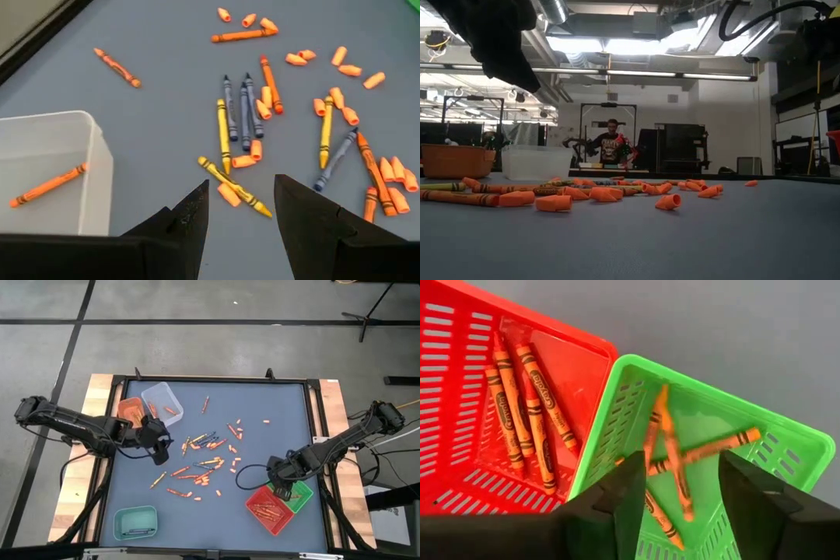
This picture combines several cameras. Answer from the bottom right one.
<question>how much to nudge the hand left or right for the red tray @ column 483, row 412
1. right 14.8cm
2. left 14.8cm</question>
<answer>2.</answer>
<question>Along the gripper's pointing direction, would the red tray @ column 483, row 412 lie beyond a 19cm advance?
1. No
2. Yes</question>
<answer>1.</answer>
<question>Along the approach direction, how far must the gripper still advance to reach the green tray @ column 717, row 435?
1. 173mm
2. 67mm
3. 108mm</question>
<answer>2.</answer>
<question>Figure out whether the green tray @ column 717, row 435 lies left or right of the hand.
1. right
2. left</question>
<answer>1.</answer>
